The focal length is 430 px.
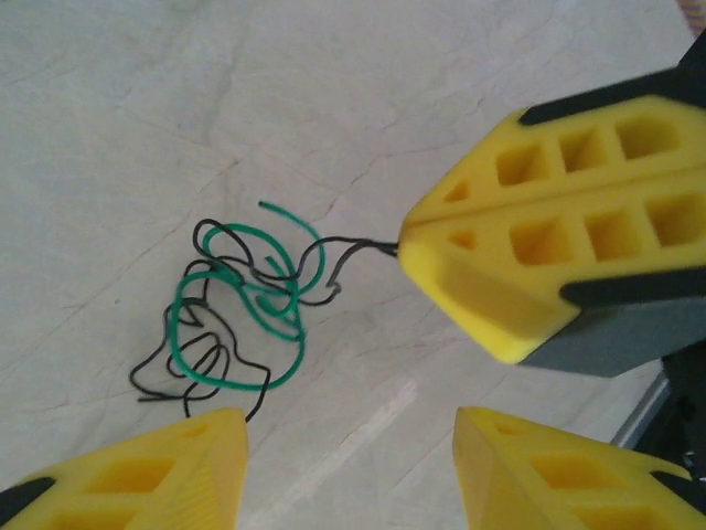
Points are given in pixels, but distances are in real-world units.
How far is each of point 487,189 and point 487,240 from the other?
0.012 metres

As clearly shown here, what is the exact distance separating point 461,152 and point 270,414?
19.6 centimetres

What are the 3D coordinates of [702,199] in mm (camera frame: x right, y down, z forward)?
(63, -12, 77)

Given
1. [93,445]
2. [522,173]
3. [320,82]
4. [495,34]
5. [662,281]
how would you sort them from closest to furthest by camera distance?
[662,281] < [522,173] < [93,445] < [320,82] < [495,34]

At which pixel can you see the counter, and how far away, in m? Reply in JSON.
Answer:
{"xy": [132, 101], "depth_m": 0.201}

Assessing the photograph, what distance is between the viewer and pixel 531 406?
0.892ft

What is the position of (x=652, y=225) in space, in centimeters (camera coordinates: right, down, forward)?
(5.9, -0.8, 8.3)

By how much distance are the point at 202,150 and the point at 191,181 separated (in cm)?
1.7

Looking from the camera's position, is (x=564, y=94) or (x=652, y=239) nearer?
(x=652, y=239)

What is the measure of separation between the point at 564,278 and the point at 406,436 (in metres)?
0.179

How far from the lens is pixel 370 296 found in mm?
237

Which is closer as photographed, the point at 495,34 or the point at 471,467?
the point at 471,467

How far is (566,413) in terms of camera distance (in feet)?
0.928

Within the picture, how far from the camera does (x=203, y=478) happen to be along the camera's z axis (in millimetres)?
67

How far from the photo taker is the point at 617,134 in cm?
9.0

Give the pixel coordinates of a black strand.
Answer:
(371, 243)

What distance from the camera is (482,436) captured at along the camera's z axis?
0.076 m

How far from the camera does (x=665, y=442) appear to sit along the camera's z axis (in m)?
0.312

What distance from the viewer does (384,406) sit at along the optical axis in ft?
0.757
